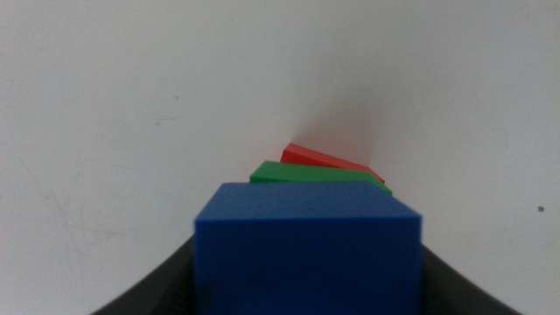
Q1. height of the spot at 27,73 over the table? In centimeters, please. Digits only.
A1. 0.0

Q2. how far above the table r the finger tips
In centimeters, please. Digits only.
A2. 11.2

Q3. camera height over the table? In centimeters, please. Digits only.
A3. 23.0

